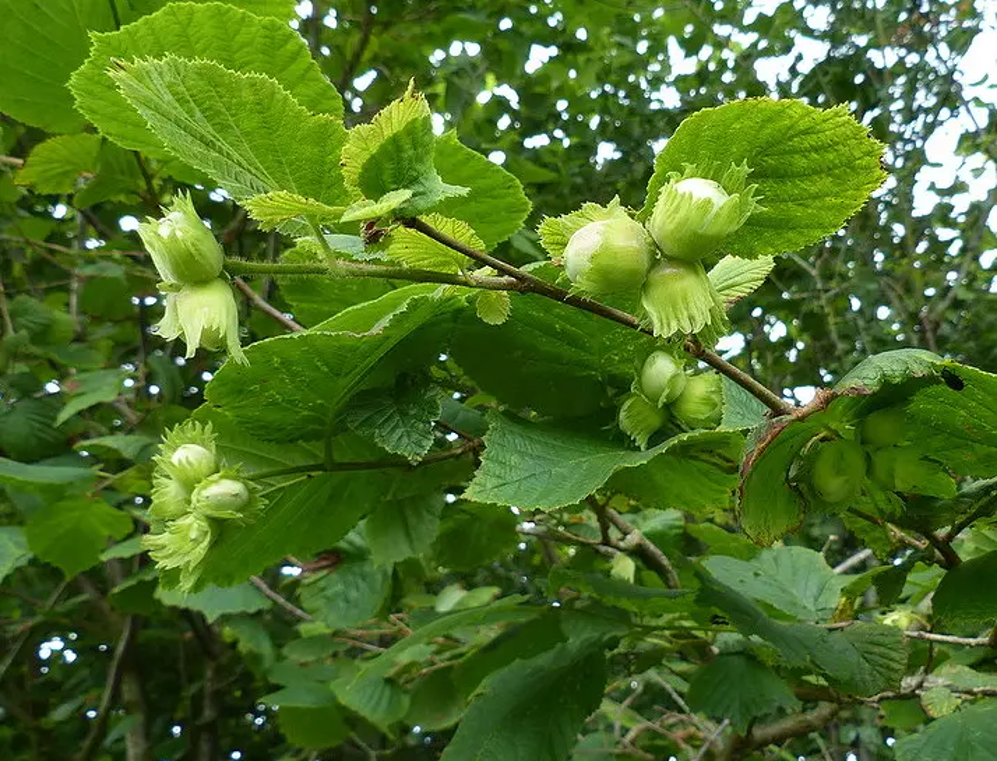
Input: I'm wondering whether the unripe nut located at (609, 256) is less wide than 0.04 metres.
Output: Yep
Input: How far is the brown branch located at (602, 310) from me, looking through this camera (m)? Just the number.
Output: 0.329
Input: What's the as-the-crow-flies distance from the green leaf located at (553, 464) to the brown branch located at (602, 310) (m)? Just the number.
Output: 0.039
